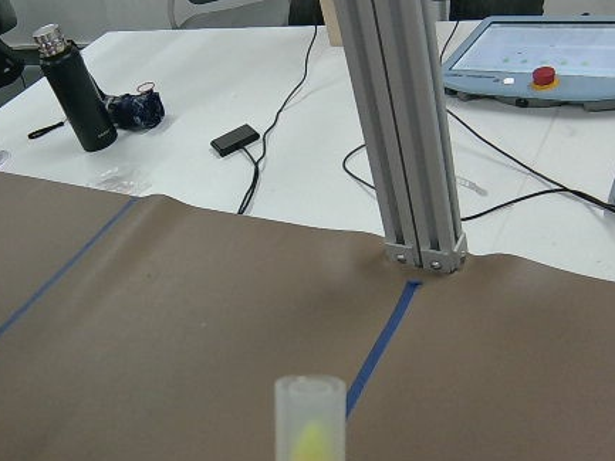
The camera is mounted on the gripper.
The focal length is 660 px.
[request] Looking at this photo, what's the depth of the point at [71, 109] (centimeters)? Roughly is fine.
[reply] 113 cm.
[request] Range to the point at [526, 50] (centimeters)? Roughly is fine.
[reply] 102 cm.
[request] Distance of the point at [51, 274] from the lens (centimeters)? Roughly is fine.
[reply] 75 cm.
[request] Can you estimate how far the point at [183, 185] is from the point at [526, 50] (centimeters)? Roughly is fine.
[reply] 56 cm.
